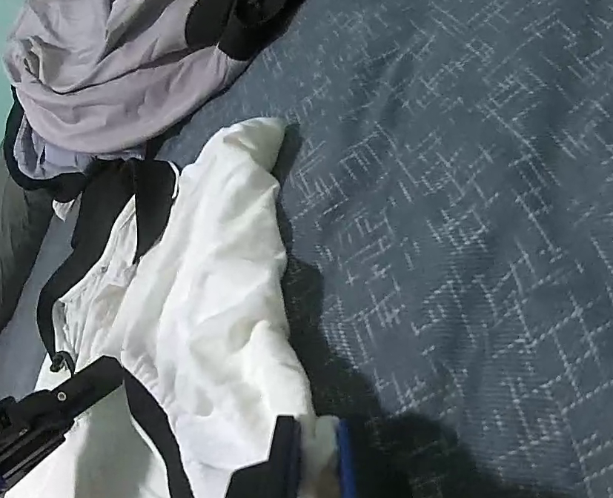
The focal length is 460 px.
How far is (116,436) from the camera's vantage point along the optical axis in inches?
9.89

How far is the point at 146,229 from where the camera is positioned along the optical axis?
1.098 ft

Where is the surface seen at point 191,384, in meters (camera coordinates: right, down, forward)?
(-0.048, 0.055, 0.177)

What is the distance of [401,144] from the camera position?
6.77 inches

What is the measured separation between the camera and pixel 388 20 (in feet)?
0.699

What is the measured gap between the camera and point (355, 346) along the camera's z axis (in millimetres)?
152

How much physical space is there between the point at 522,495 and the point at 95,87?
1.678 ft

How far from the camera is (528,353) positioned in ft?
0.349

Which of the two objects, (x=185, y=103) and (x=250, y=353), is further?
(x=185, y=103)

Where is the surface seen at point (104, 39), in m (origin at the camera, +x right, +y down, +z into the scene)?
(-0.212, -0.229, 0.415)

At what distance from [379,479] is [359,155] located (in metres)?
0.131

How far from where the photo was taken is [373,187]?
17.5cm

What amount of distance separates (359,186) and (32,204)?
0.868 m

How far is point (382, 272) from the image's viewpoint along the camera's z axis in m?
0.156

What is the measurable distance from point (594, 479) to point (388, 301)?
0.087 metres

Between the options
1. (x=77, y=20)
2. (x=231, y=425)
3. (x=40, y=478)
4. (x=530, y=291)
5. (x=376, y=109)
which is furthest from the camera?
(x=77, y=20)

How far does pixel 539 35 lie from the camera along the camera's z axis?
0.449 feet

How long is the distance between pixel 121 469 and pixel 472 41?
0.286 meters

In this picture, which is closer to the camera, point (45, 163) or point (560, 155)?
point (560, 155)

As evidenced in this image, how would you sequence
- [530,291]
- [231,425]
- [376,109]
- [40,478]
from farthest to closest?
[40,478], [376,109], [231,425], [530,291]

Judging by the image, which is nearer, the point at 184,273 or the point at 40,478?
the point at 184,273

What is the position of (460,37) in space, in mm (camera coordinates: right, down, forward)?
(62, -89, 166)

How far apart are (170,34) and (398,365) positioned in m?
0.384
